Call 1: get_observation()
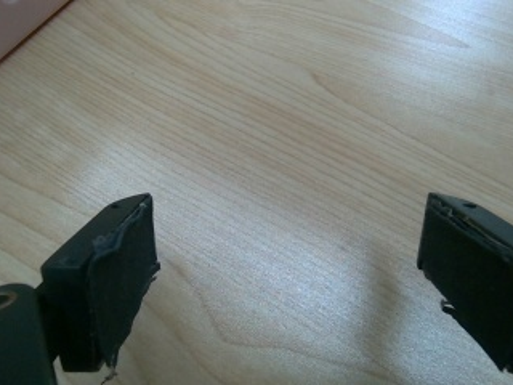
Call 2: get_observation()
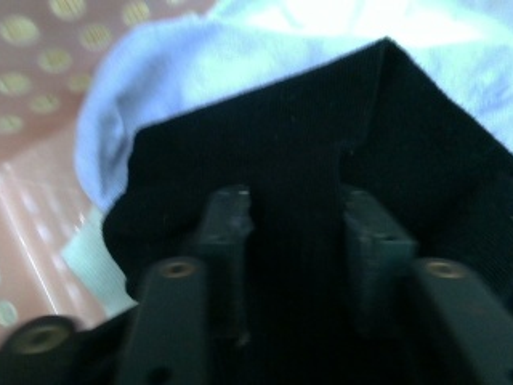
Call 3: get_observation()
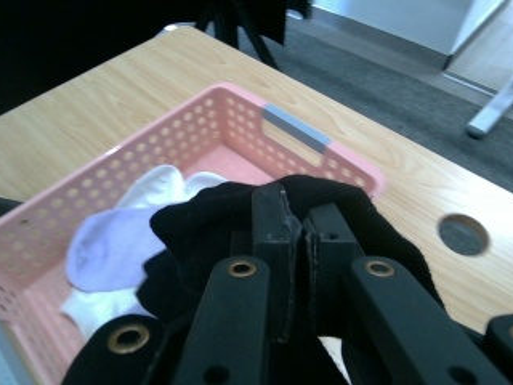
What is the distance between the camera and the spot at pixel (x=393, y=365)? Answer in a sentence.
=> By my estimate, the spot at pixel (x=393, y=365) is 5.2 cm from the camera.
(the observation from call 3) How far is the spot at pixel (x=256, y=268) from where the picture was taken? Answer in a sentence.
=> The camera sees the spot at pixel (x=256, y=268) at a depth of 7.0 cm.
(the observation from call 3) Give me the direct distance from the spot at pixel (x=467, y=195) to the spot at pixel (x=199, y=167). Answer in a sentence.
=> The distance of the spot at pixel (x=467, y=195) from the spot at pixel (x=199, y=167) is about 30.1 cm.
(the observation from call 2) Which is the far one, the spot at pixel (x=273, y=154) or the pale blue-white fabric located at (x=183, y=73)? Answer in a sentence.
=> Comparing how far the spot at pixel (x=273, y=154) and the pale blue-white fabric located at (x=183, y=73) are from the camera, the farther is the pale blue-white fabric located at (x=183, y=73).
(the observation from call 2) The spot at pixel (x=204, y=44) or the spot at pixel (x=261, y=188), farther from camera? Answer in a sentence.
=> Of the pair the spot at pixel (x=204, y=44) and the spot at pixel (x=261, y=188), the one farther out is the spot at pixel (x=204, y=44).
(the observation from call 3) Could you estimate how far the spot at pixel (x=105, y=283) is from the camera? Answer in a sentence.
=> The spot at pixel (x=105, y=283) lies at roughly 32.4 cm from the camera.
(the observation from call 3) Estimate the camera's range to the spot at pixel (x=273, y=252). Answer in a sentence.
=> The camera depth at the spot at pixel (x=273, y=252) is 7.8 cm.
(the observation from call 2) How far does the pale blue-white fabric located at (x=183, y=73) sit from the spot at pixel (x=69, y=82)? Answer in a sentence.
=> A straight line from the spot at pixel (x=69, y=82) to the pale blue-white fabric located at (x=183, y=73) would be 4.0 cm long.
